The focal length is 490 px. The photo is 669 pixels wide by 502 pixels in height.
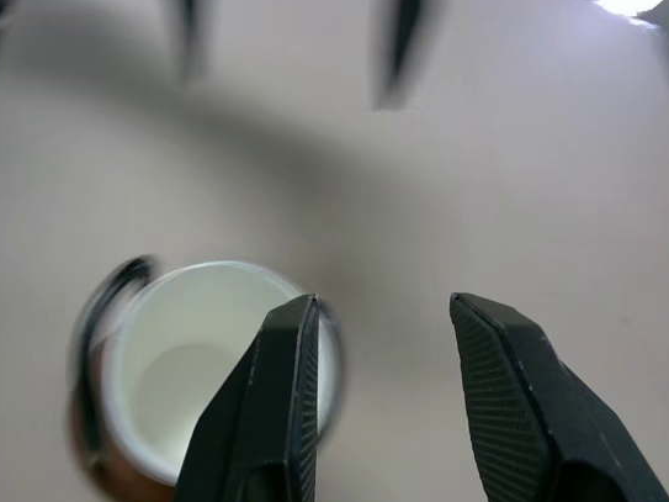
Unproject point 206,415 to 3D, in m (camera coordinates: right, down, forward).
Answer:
(-0.018, 0.023, 0.067)

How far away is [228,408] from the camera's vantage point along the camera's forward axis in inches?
2.65

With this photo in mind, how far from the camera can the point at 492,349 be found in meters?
0.076

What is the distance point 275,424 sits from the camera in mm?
63

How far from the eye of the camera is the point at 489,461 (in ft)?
0.253

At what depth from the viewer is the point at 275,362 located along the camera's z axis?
0.073 metres

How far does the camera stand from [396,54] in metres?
0.192

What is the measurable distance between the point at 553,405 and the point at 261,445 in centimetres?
3.8

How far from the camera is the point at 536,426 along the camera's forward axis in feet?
0.204

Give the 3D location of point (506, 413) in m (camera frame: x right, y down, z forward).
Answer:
(0.025, 0.024, 0.070)

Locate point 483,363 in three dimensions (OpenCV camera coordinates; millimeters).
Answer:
(25, 19, 81)

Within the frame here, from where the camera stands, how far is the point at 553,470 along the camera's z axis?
0.059m

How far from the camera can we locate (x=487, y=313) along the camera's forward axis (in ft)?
0.274
